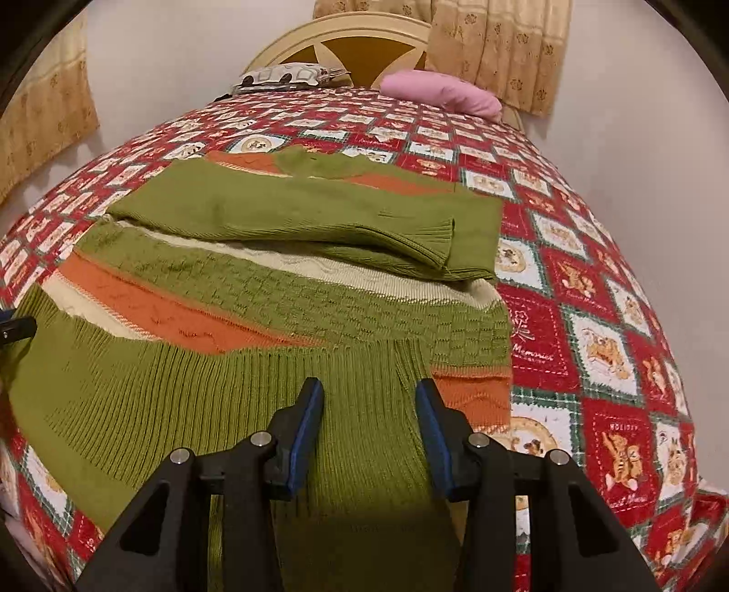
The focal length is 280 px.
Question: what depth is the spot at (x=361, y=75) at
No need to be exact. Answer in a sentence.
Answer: The z-distance from the camera to the spot at (x=361, y=75) is 122 cm.

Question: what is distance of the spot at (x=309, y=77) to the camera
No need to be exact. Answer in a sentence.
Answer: The camera sees the spot at (x=309, y=77) at a depth of 100 cm.

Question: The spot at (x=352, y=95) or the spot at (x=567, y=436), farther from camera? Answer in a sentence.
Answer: Of the spot at (x=352, y=95) and the spot at (x=567, y=436), the one sitting further away is the spot at (x=352, y=95).

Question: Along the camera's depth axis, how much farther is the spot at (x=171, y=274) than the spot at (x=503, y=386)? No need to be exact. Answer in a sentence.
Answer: Measured from the camera, the spot at (x=171, y=274) sits behind the spot at (x=503, y=386) by 3 cm.

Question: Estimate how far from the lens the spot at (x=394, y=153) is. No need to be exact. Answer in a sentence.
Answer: The spot at (x=394, y=153) has a depth from the camera of 40 cm.

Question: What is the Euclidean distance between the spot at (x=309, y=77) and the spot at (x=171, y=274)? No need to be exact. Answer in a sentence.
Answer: The distance from the spot at (x=309, y=77) to the spot at (x=171, y=274) is 143 cm.

